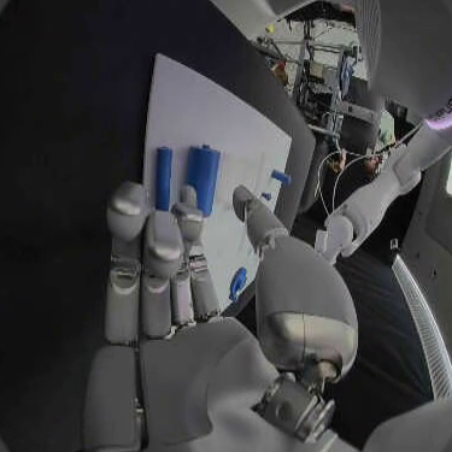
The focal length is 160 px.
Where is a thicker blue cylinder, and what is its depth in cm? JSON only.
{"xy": [204, 177], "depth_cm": 16.3}
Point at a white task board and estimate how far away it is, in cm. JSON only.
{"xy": [191, 99], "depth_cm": 14.6}
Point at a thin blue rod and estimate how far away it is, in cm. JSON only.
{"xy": [163, 177], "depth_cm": 13.6}
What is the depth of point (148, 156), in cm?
13.5
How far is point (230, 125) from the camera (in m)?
0.203
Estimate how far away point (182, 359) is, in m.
0.064
